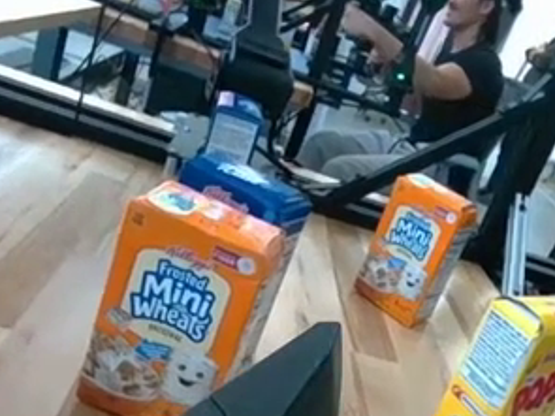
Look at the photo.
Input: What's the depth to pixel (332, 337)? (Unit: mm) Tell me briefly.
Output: It's about 98mm away.
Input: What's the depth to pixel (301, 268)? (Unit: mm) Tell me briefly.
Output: It's about 609mm away.
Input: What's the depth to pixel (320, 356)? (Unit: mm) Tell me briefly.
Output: It's about 88mm away.
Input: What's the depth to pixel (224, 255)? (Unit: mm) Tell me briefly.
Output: It's about 309mm away.
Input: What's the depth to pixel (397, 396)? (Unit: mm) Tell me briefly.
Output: It's about 444mm away.
